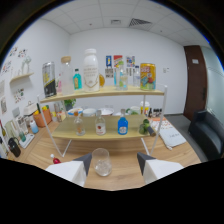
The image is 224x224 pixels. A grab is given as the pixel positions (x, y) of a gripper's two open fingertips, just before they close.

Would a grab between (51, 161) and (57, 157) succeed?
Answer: Yes

